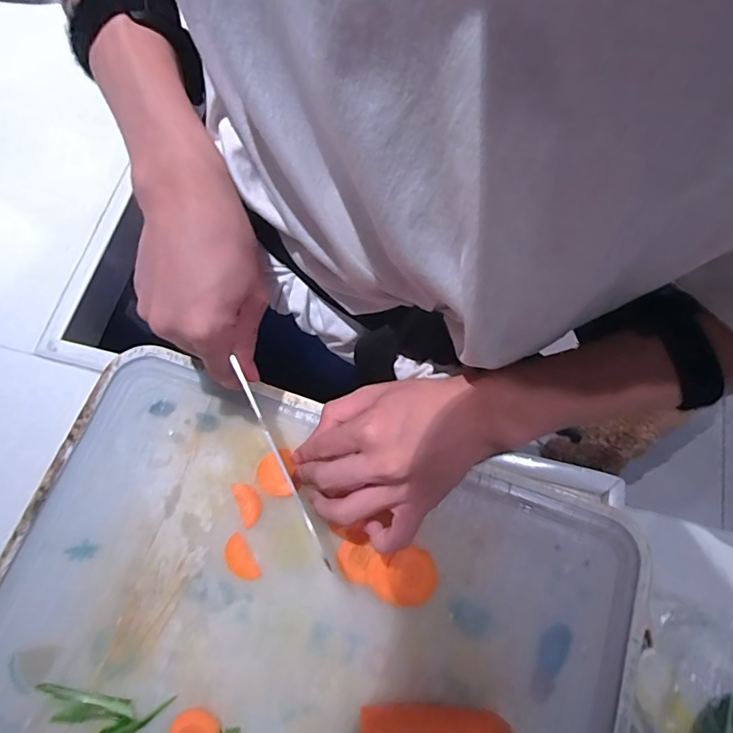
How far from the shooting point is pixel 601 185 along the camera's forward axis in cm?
18.8

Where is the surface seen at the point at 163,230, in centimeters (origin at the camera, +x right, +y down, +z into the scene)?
(-11.4, -7.6, 27.4)

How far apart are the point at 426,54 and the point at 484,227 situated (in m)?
0.071

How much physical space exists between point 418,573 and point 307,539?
0.078m

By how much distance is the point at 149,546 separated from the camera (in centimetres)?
33.2

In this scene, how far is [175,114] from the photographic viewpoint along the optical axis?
274mm

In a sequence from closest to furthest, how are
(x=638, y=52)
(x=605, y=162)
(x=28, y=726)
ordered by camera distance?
(x=638, y=52), (x=605, y=162), (x=28, y=726)

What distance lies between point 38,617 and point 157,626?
0.078 metres

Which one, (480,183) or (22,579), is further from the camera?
(22,579)

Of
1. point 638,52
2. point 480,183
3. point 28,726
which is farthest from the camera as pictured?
point 28,726

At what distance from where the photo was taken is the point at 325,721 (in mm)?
303

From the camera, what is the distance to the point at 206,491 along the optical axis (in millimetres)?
345

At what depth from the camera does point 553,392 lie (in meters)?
0.299

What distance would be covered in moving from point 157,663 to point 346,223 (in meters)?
0.299

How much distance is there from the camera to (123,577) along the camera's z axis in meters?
0.326

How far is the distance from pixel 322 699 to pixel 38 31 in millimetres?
1252

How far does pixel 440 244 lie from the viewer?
25.1 centimetres

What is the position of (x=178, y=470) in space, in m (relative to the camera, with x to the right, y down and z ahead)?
(-0.134, 0.074, 0.349)

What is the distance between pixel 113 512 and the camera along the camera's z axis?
34.0cm

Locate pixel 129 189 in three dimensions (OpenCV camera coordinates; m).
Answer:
(-0.220, -0.164, 0.452)

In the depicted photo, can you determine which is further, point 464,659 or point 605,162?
point 464,659

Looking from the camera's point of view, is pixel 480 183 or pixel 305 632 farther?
pixel 305 632

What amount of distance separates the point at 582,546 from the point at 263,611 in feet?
0.731
